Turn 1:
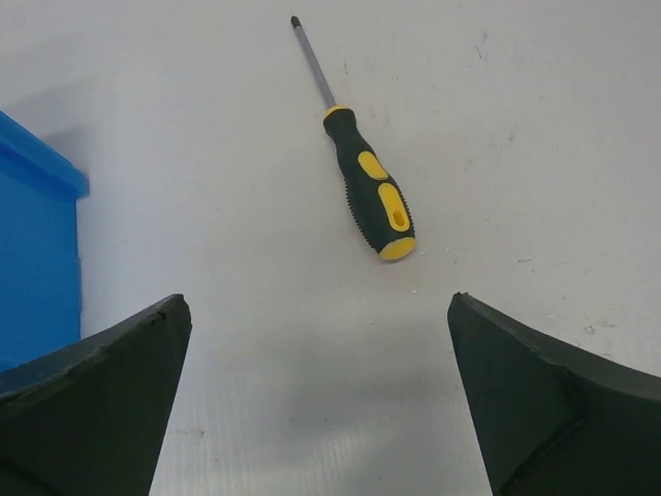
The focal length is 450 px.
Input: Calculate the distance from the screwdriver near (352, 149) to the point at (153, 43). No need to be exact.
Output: 199 millimeters
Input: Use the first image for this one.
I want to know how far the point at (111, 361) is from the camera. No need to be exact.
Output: 95 millimeters
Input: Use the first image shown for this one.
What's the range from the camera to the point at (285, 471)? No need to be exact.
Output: 226 millimeters
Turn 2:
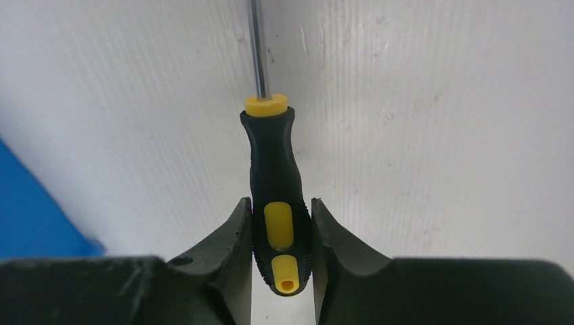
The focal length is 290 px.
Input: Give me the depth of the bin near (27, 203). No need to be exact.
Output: 201 millimeters
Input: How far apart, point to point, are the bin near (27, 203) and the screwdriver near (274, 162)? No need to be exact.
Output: 195 millimeters
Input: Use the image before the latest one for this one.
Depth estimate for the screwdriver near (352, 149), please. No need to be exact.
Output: 253 millimeters
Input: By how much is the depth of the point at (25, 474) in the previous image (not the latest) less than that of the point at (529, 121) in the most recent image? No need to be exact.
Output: 112 millimeters
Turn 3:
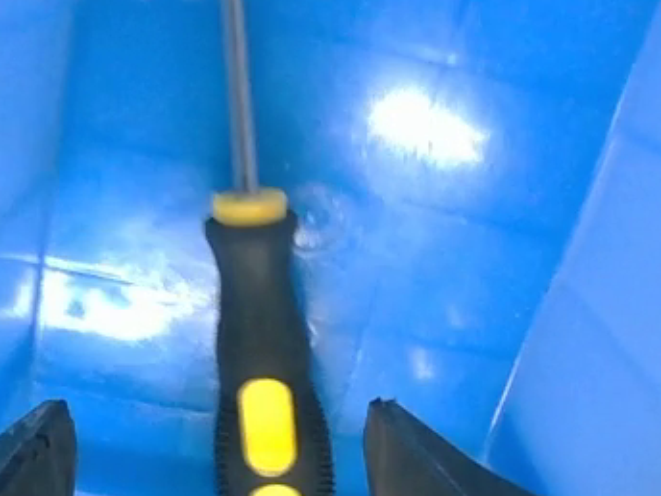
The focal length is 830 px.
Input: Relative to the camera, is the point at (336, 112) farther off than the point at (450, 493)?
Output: Yes
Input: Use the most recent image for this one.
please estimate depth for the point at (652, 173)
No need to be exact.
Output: 183 millimeters
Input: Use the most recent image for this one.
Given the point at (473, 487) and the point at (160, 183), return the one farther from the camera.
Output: The point at (160, 183)
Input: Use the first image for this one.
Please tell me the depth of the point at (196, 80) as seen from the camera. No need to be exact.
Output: 320 millimeters
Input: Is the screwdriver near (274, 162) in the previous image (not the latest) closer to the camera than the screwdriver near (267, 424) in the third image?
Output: Yes
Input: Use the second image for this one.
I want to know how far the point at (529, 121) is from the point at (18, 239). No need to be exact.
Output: 337 millimeters
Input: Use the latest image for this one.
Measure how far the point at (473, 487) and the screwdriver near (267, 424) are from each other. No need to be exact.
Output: 100 millimeters
